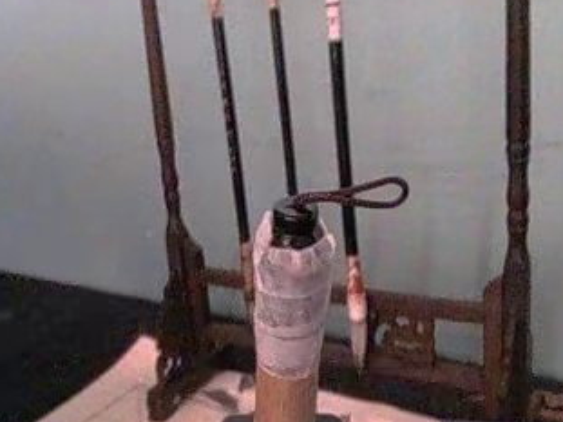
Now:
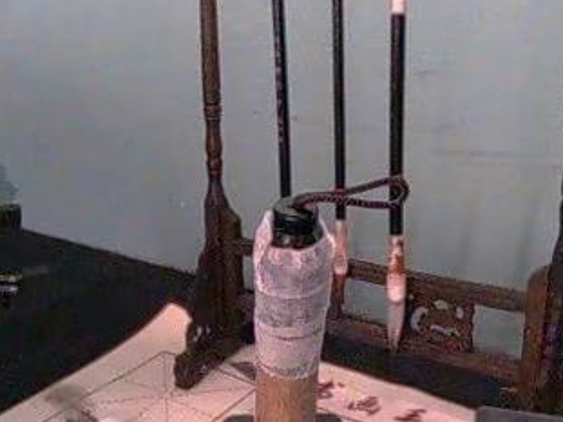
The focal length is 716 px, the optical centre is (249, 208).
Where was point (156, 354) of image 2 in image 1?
[129, 389]
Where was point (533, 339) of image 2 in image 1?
[492, 348]
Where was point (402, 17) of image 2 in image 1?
[339, 43]
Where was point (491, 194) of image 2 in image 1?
[446, 207]
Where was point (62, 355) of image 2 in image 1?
[34, 398]
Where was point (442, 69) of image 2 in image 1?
[389, 88]
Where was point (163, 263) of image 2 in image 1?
[134, 296]
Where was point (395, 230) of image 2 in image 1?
[351, 251]
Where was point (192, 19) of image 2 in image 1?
[143, 52]
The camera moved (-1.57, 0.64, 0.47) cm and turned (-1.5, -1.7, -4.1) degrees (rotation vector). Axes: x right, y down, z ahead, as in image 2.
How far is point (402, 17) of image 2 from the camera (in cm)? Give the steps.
In image 1: (339, 43)
Lens distortion: small
Without the rotation = (339, 43) rotated by (1.5, 1.7, 4.1) degrees = (374, 30)
Parallax in x = 374 - 402 = -28 px
Pixels from centre = 374 - 249 = 125 px
Depth = (focal length · move right - pixels from centre · move ahead) / parallax = (716 · (-1.57) - 125 · 0.47) / (-28) = (-1124.12 - 58.75) / (-28) = -1182.87 / (-28) = 42.2 cm
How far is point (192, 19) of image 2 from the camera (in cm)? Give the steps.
In image 1: (143, 52)
Lens distortion: small
Without the rotation = (143, 52) rotated by (1.5, 1.7, 4.1) degrees = (176, 26)
Parallax in x = 176 - 192 = -16 px
Pixels from centre = 176 - 249 = -73 px
Depth = (focal length · move right - pixels from centre · move ahead) / parallax = (716 · (-1.57) - (-73) · 0.47) / (-16) = (-1124.12 - (-34.31)) / (-16) = -1089.81 / (-16) = 68.1 cm
